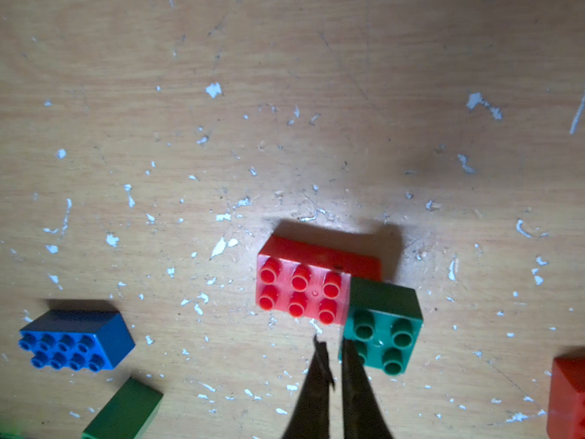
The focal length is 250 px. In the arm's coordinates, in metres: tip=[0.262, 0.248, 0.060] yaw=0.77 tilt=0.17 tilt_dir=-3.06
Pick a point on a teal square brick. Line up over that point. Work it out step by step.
Teal square brick: pixel (383, 323)
Spot straight below the gripper: (337, 308)
Offset right in the picture ~ 0.020 m
Offset up in the picture ~ 0.006 m (measured in the arm's xy plane; from this camera angle, the point appears below the landing spot)
Picture right, in the arm's axes = (cos(yaw), sin(yaw)) = (cos(0.77), sin(0.77)) = (0.718, 0.696)
Picture up, in the arm's axes = (-sin(yaw), cos(yaw)) = (-0.696, 0.718)
Move = offset right * picture right + offset up * picture up = 0.020 * (0.718, 0.696) + 0.006 * (-0.696, 0.718) = (0.010, 0.018) m
Goal = tip + move = (0.262, 0.248) + (0.010, 0.018) = (0.272, 0.266) m
Length of the move = sqrt(0.010**2 + 0.018**2) = 0.021 m
Lined up to begin with (within 0.02 m)? 0.021 >= 0.02, so no
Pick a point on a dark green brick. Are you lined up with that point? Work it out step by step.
Dark green brick: pixel (127, 414)
Spot straight below the gripper: (337, 308)
Offset right in the picture ~ -0.160 m
Offset up in the picture ~ -0.123 m
Picture right, in the arm's axes = (cos(yaw), sin(yaw)) = (cos(0.77), sin(0.77)) = (0.718, 0.696)
Picture up, in the arm's axes = (-sin(yaw), cos(yaw)) = (-0.696, 0.718)
Move = offset right * picture right + offset up * picture up = -0.160 * (0.718, 0.696) + (-0.123) * (-0.696, 0.718) = (-0.029, -0.200) m
Goal = tip + move = (0.262, 0.248) + (-0.029, -0.200) = (0.233, 0.048) m
Length of the move = sqrt((-0.029)**2 + (-0.200)**2) = 0.202 m
Lined up (within 0.02 m)? 0.202 >= 0.02, so no
